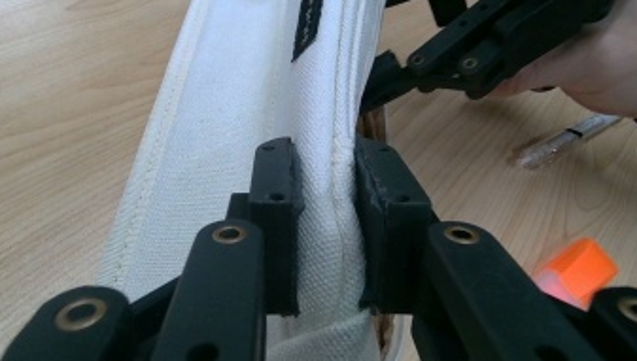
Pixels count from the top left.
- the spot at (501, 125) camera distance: 27.5 centimeters
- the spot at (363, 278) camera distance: 9.5 centimeters
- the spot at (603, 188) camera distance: 27.3 centimeters
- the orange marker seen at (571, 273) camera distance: 21.1 centimeters
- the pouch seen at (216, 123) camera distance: 19.4 centimeters
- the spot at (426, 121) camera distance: 25.6 centimeters
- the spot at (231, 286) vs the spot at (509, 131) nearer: the spot at (231, 286)
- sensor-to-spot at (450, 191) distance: 23.3 centimeters
